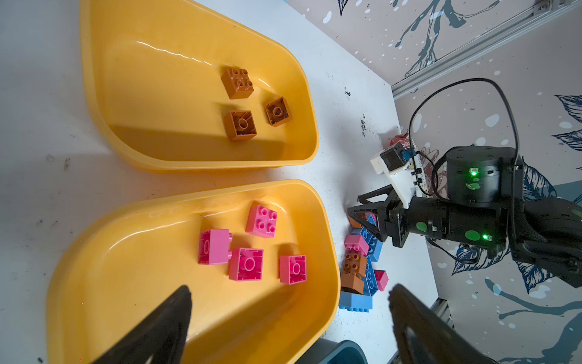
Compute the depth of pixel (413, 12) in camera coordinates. ~52.9 cm
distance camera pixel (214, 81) ~27.4 cm
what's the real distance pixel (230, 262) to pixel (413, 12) ~69.3 cm
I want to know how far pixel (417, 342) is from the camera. ~7.8 cm
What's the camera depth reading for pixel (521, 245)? ~23.4 cm
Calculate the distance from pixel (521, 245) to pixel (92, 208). ~44.2 cm
